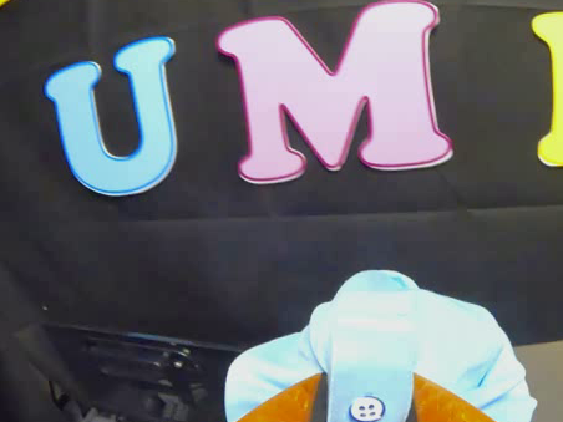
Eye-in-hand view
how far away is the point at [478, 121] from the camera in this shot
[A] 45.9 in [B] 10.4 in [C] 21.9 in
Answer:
C
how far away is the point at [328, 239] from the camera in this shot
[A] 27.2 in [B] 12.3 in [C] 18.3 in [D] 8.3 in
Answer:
A
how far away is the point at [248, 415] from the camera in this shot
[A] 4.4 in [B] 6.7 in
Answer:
A
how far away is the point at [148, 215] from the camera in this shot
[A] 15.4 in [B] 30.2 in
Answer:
B
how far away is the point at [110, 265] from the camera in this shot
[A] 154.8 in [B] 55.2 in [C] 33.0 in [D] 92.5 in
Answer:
C
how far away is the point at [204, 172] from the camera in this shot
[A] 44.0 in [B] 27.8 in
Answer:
B
